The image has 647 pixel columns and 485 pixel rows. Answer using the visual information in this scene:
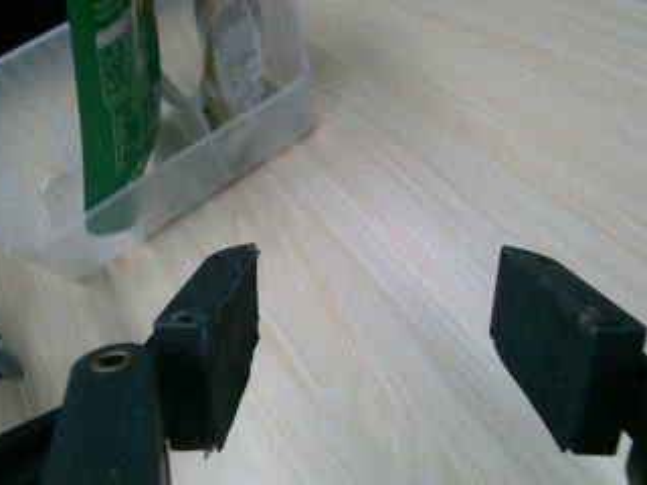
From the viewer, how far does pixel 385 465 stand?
0.656ft

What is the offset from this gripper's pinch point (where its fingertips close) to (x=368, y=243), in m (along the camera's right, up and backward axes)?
(0.017, 0.006, -0.158)

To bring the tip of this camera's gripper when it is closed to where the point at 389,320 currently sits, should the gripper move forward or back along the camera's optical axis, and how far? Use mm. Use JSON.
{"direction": "forward", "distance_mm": 127}

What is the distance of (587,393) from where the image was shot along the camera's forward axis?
0.224ft

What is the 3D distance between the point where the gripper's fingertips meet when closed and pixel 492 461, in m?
0.135

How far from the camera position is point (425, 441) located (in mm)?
202

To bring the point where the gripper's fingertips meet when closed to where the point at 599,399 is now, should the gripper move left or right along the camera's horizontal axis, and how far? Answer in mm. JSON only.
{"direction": "right", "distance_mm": 32}

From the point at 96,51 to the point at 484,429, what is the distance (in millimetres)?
251

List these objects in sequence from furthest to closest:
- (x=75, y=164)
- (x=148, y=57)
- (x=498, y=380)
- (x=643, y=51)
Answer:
(x=75, y=164)
(x=643, y=51)
(x=148, y=57)
(x=498, y=380)

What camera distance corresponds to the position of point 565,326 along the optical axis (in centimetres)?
7.3

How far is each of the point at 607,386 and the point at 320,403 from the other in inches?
6.80

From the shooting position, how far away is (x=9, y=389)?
27.2cm

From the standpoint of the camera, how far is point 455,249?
25.3 centimetres

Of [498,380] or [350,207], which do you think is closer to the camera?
[498,380]

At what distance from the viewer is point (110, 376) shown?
6.2 cm

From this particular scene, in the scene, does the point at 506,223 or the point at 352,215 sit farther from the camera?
the point at 352,215

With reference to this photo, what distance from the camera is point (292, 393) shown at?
22.9 centimetres

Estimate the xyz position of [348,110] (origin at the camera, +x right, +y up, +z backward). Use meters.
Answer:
(0.020, 0.104, -0.343)

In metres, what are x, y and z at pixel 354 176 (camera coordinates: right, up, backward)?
(0.022, 0.045, -0.303)

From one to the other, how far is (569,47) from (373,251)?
22.6 cm

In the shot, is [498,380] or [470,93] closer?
[498,380]

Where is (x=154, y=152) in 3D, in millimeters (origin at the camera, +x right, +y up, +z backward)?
(-139, 74, -365)

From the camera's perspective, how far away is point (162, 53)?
36.3cm

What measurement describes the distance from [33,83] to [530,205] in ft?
1.174

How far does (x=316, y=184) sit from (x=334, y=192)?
0.016 metres

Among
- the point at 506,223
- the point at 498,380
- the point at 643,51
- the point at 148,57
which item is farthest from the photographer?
the point at 643,51

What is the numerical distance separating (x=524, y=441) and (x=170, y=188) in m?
0.247
